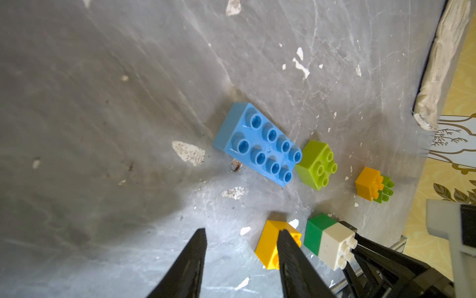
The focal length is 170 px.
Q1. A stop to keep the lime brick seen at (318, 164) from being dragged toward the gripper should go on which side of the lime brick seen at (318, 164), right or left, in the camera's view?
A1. left

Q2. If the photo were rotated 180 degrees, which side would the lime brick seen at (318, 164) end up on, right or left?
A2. left

